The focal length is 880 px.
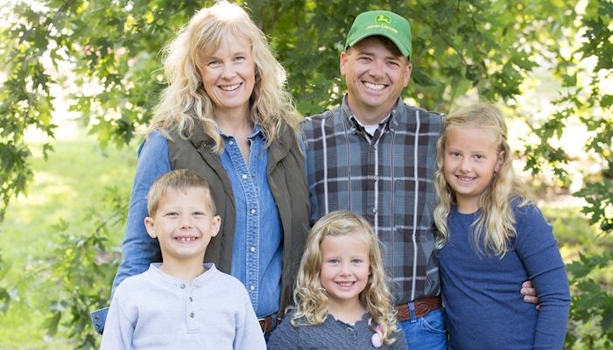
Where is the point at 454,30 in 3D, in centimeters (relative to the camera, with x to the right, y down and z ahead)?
(87, -85, 516)

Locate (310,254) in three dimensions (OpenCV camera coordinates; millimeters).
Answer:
(15, 301, 3338)

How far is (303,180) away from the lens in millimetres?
3434

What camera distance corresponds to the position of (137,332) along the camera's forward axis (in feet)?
9.61

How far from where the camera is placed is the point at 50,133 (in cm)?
495

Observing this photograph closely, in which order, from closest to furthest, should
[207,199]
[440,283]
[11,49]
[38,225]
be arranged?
[207,199]
[440,283]
[11,49]
[38,225]

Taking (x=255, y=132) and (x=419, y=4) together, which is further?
(x=419, y=4)

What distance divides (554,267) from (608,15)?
1.51 meters

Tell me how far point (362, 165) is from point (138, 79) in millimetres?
2274

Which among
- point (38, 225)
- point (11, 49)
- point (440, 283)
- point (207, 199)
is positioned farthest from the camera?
point (38, 225)

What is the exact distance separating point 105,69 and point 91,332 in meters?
1.71

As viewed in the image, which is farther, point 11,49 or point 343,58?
point 11,49

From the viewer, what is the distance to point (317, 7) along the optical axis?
4.90 m

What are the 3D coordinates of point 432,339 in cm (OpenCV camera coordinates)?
(51, 67, 357)

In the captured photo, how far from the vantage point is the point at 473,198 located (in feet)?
11.7

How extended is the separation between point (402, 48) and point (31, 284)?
2995 mm

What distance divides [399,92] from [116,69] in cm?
220

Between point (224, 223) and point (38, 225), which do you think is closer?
point (224, 223)

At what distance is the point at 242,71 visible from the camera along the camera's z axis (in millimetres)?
3250

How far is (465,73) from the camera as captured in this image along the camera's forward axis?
17.5 feet

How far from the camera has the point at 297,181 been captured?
338 cm

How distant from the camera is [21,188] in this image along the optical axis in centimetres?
491

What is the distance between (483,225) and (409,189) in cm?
33
